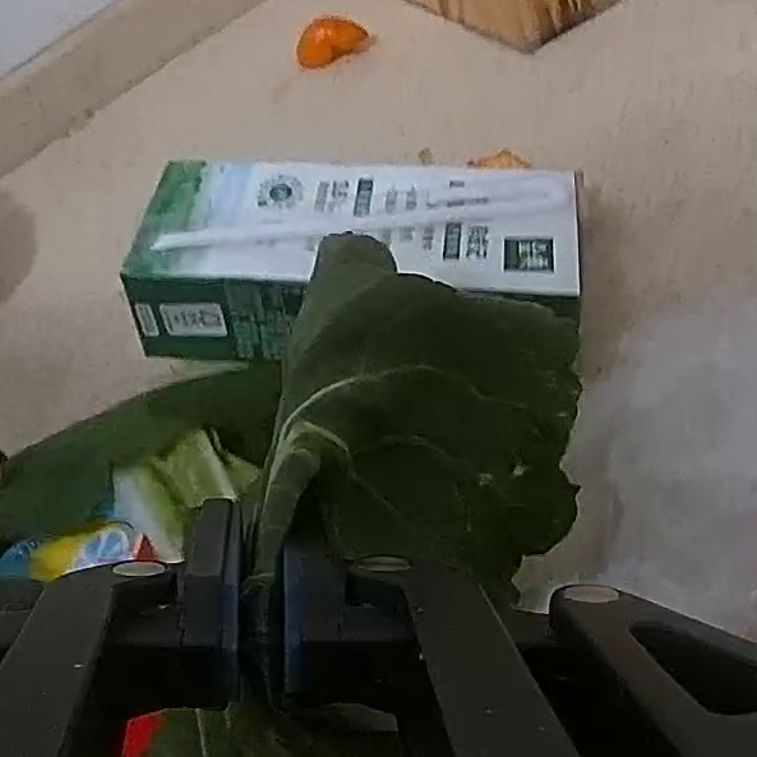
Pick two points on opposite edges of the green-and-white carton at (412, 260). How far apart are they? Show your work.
True span ≈ 12.8 cm
Endpoints: (125, 260), (578, 260)
Span in pixels = 578 − 125 = 453 px
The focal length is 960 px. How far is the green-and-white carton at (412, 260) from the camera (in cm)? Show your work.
Depth = focal length × true span / span in pixels = 960 × 12.8 / 453 = 27.1 cm
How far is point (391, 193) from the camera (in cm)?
27.9
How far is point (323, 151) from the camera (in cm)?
39.6
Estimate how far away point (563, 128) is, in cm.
35.2
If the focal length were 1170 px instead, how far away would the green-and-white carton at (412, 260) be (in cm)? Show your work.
Depth = focal length × true span / span in pixels = 1170 × 12.8 / 453 = 33.1 cm
